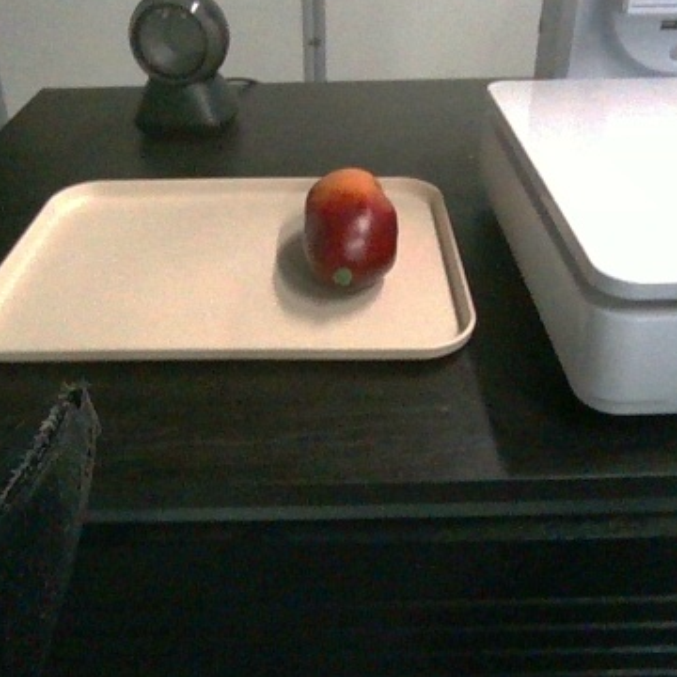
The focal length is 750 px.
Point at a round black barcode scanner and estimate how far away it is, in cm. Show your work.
Pixel: (179, 62)
Endpoints: (140, 65), (224, 57)
Span in the image = sqrt((224 - 140)^2 + (65 - 57)^2) = 84 px
Actual span: about 8.1 cm
Distance from the camera = focal length * actual span / span in the image = 750 * 8.1 / 84 = 72.3 cm
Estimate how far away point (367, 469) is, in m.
0.358
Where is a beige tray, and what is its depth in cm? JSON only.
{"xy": [147, 290], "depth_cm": 49.0}
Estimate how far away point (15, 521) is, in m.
0.079
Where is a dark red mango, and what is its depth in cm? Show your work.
Pixel: (350, 230)
Endpoints: (303, 229), (397, 229)
Span in the image = 397 - 303 = 94 px
Actual span: about 5.9 cm
Distance from the camera = focal length * actual span / span in the image = 750 * 5.9 / 94 = 47.1 cm
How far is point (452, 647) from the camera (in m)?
0.373
